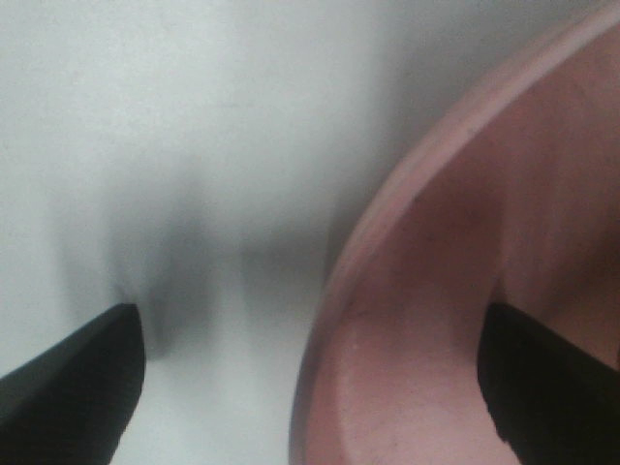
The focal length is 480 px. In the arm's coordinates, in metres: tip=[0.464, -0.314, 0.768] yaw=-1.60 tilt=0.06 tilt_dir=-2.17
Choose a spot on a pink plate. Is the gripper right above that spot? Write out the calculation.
Pink plate: pixel (465, 243)
Where the gripper would land: (311, 339)
Gap right in the picture ≈ 0.035 m
Gap up in the picture ≈ 0.026 m
Picture right, in the arm's axes = (cos(yaw), sin(yaw)) = (cos(-1.60), sin(-1.60)) = (-0.029, -1.000)
Picture up, in the arm's axes = (-sin(yaw), cos(yaw)) = (1.000, -0.029)
Move = gap right × picture right + gap up × picture up = 0.035 × (-0.029, -1.000) + 0.026 × (1.000, -0.029) = (0.025, -0.036) m
New position = tip + move = (0.464, -0.314) + (0.025, -0.036) = (0.489, -0.350) m
Distance to move = √(0.025² + (-0.036)²) = 0.044 m
Lined up (within 0.02 m)? 0.044 ≥ 0.02, so no
